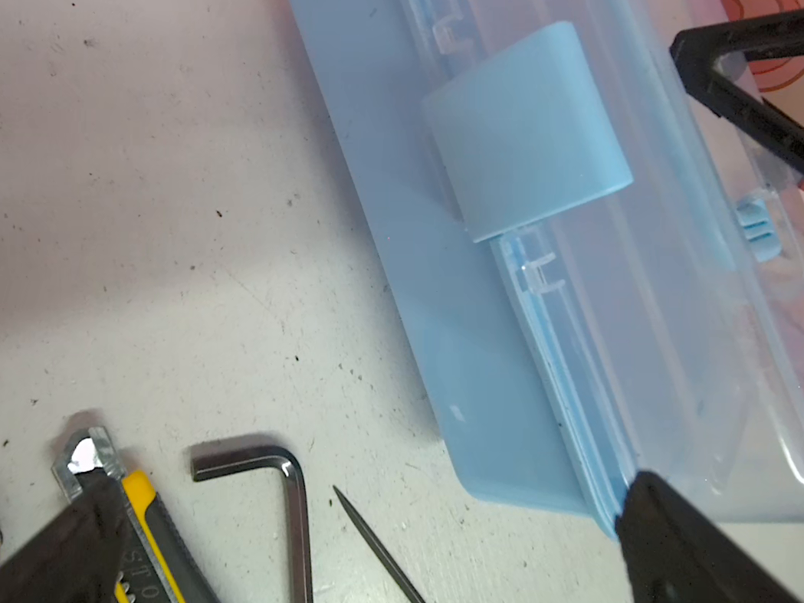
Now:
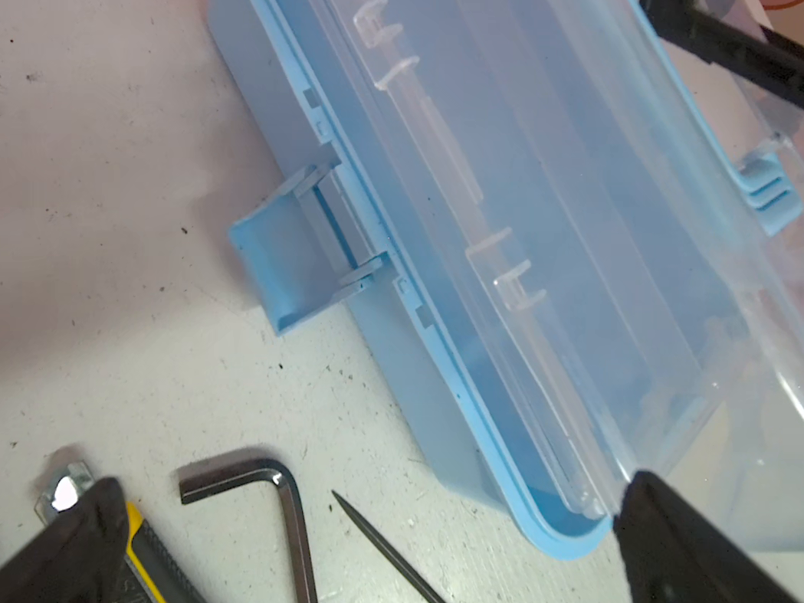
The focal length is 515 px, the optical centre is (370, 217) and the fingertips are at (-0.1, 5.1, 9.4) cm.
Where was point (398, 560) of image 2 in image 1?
[389, 561]
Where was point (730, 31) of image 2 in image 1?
[740, 93]
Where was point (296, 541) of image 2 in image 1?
[298, 530]
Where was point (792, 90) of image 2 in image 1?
[784, 148]
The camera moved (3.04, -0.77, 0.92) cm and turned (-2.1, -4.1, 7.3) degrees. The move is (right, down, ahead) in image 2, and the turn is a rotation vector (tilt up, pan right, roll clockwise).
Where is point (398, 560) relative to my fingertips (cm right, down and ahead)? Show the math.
Same point in image 1: (389, 561)
Lens distortion: small
With the camera's turn undone = (389, 561) rotated by (2.1, 4.1, -7.3) degrees = (467, 530)
Disparity in x = 467 - 398 = 69 px
Pixels from centre = 467 - 370 = 97 px
Depth = (focal length * move right - pixels from centre * move ahead) / disparity = (515 * 3.04 - 97 * 0.92) / 69 = (1565.6 - 89.24) / 69 = 1476.36 / 69 = 21.4 cm
Right of the camera: about 1.2 cm
Down from the camera: about 13.4 cm
Offset = (right, down, depth) - fingertips = (1.2, 13.4, 21.4) - (-0.1, 5.1, 9.4) = (1.3, 8.3, 12.0) cm
Between the fingers? no
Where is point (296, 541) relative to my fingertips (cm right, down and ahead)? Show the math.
Same point in image 1: (298, 530)
Lens distortion: small
With the camera's turn undone = (298, 530) rotated by (2.1, 4.1, -7.3) degrees = (374, 507)
Disparity in x = 374 - 296 = 78 px
Pixels from centre = 374 - 370 = 4 px
Depth = (focal length * move right - pixels from centre * move ahead) / disparity = (515 * 3.04 - 4 * 0.92) / 78 = (1565.6 - 3.68) / 78 = 1561.92 / 78 = 20.0 cm
Right of the camera: about -2.9 cm
Down from the camera: about 11.8 cm
Offset = (right, down, depth) - fingertips = (-2.9, 11.8, 20.0) - (-0.1, 5.1, 9.4) = (-2.8, 6.7, 10.6) cm
Between the fingers? no
